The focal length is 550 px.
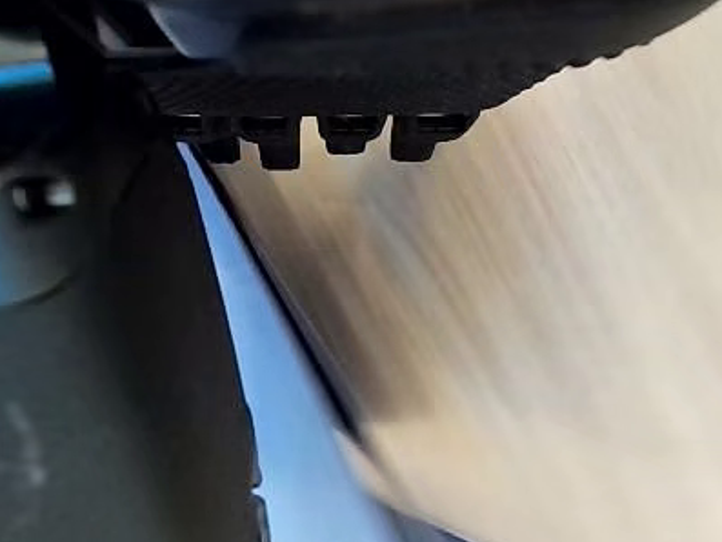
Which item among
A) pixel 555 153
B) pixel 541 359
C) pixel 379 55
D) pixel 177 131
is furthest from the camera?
pixel 541 359

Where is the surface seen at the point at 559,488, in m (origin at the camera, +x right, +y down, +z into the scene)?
(0.076, 0.083, 0.214)

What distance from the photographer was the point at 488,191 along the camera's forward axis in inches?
6.97

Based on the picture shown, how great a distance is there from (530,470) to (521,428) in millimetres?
20

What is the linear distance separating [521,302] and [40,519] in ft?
0.511

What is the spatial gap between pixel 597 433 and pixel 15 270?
187mm

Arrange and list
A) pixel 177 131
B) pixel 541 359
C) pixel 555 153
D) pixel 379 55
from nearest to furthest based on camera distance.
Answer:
pixel 379 55 → pixel 177 131 → pixel 555 153 → pixel 541 359

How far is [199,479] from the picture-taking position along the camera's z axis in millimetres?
74

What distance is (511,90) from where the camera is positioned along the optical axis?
0.239 ft

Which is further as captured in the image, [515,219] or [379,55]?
[515,219]

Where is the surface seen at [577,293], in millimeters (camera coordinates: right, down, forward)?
(65, 7, 170)

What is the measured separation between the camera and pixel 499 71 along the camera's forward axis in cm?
6.4

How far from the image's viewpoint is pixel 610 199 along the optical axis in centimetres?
14.8

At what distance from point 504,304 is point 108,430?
0.506 ft

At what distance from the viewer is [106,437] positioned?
6.1 centimetres

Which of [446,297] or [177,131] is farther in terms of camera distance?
[446,297]

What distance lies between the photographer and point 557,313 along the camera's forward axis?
0.179m

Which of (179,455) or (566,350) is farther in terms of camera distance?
(566,350)

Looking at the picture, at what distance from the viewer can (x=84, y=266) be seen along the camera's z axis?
0.177 feet

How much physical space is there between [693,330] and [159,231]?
0.138m

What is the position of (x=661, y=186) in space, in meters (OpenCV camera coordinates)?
(0.072, -0.020, 0.138)

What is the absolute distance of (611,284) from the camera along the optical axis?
0.159m

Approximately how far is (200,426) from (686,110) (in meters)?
0.121
